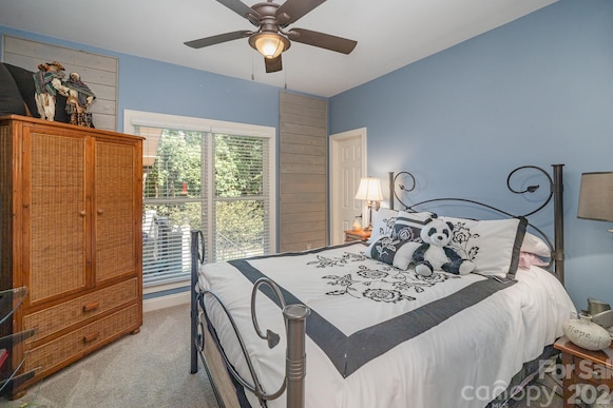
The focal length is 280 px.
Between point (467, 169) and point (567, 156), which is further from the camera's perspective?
point (467, 169)

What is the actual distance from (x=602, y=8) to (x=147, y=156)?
404 centimetres

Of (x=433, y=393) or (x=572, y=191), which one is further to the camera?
(x=572, y=191)

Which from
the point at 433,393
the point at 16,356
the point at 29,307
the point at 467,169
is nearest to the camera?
the point at 433,393

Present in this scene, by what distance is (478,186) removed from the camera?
99.6 inches

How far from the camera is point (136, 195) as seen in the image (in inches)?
101

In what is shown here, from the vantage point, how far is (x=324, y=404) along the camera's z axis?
87 centimetres

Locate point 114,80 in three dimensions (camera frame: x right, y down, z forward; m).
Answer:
(-1.96, -1.27, 2.81)

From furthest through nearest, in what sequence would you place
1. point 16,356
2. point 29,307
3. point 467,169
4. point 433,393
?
point 467,169
point 29,307
point 16,356
point 433,393

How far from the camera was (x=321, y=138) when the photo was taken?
13.9 feet

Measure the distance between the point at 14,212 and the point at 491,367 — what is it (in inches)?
114

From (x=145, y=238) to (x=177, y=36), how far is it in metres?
2.09

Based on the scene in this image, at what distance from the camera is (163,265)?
10.4ft

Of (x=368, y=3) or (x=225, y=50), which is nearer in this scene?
(x=368, y=3)

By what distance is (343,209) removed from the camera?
425 cm

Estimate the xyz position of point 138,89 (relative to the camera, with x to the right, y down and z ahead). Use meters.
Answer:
(-1.79, -1.23, 2.94)

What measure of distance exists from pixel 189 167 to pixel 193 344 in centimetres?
201

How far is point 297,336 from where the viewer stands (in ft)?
2.54

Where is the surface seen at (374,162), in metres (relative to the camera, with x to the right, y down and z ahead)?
(0.89, -0.54, 3.57)

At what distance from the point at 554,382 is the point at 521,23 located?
105 inches

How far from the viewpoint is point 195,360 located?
204 centimetres

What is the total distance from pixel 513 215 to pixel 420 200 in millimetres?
885

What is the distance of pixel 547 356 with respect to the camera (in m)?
1.74
